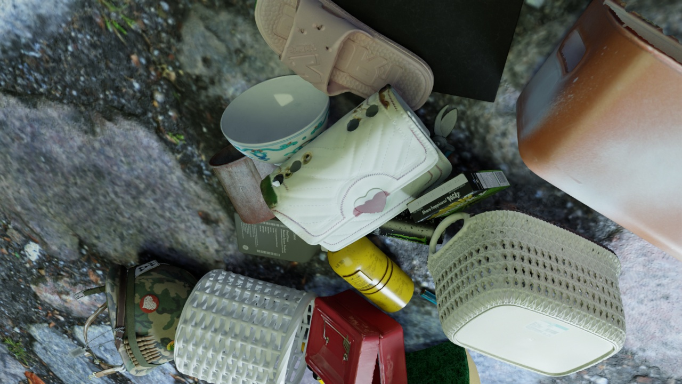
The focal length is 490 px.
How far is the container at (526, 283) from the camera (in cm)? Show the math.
Endpoints: (427, 266), (620, 266)
Physical size ≈ 25.3 cm
Size in pixels = 620 − 427 = 193 px
Distance from the camera = focal length × physical size / size in pixels = 490 × 25.3 / 193 = 64.2 cm
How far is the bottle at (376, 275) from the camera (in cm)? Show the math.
Endpoints: (343, 248), (406, 304)
Physical size ≈ 12.8 cm
Size in pixels = √((406 − 343)² + (304 − 248)²) = 84 px
Distance from the camera = focal length × physical size / size in pixels = 490 × 12.8 / 84 = 74.7 cm
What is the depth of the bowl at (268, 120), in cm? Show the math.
Endpoints: (236, 149), (315, 87)
Physical size ≈ 13.2 cm
Size in pixels = √((315 − 236)² + (149 − 87)²) = 100 px
Distance from the camera = focal length × physical size / size in pixels = 490 × 13.2 / 100 = 64.7 cm
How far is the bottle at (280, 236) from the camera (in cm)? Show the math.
Endpoints: (236, 233), (319, 246)
Physical size ≈ 13.7 cm
Size in pixels = √((319 − 236)² + (246 − 233)²) = 84 px
Distance from the camera = focal length × physical size / size in pixels = 490 × 13.7 / 84 = 79.9 cm
